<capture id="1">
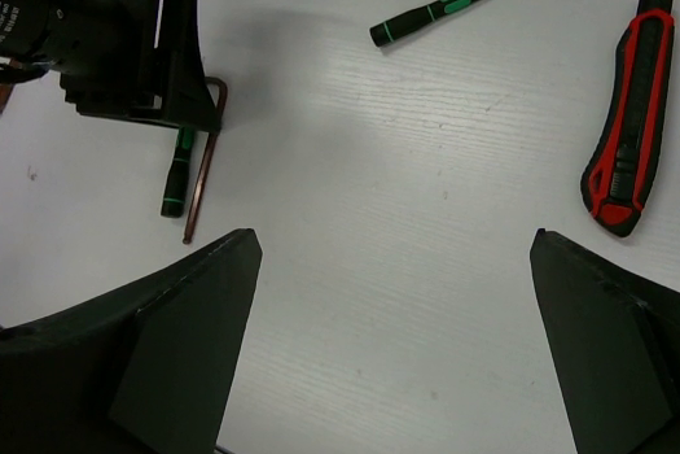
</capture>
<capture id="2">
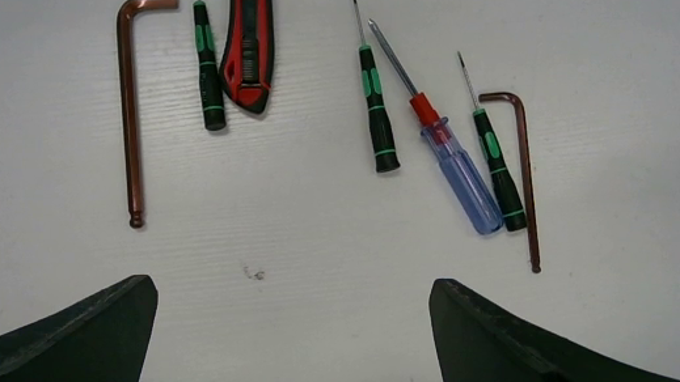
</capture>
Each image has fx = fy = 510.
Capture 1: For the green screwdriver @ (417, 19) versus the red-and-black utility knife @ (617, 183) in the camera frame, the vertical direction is up.
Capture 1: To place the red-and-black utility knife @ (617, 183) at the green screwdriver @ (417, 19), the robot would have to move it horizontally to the left in the image.
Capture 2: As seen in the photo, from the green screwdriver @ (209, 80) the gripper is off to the right.
